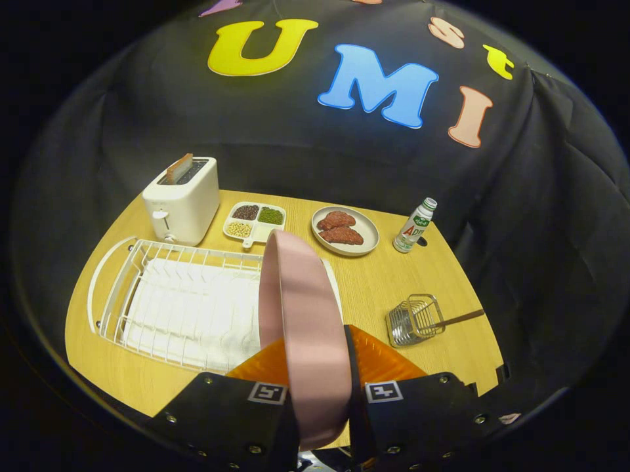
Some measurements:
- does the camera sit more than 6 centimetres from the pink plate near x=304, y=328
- Yep
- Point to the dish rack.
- x=166, y=308
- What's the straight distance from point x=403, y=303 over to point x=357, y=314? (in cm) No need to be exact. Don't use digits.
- Ten centimetres
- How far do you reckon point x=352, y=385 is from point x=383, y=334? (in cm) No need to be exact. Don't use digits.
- Thirty-five centimetres
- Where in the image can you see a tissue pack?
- Not in view
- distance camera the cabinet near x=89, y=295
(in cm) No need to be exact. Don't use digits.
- Cabinet not found
